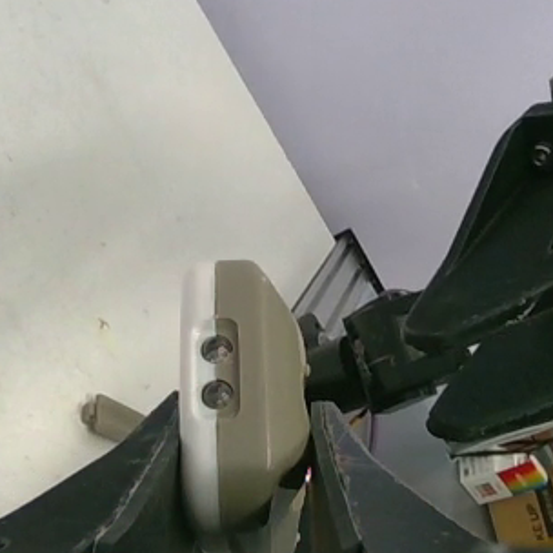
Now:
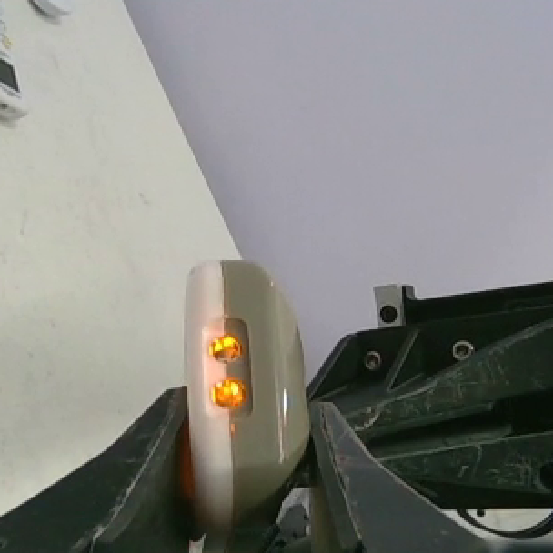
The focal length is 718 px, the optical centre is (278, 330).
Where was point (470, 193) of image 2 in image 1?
out of view
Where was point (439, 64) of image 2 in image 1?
out of view
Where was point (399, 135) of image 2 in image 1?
out of view
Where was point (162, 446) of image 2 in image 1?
on the gripper
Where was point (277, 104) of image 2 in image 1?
out of view
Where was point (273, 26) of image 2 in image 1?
out of view
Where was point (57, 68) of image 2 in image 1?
out of view
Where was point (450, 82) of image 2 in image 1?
out of view
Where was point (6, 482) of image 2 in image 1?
out of view
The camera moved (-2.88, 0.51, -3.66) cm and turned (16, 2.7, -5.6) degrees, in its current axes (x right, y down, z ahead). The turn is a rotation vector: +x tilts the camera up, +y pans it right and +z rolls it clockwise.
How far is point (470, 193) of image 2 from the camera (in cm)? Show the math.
Match in image 1: out of view, so can't triangulate
Depth ≈ 80.6 cm
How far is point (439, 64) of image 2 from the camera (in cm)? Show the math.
Match in image 1: out of view, so can't triangulate
Depth ≈ 79.4 cm
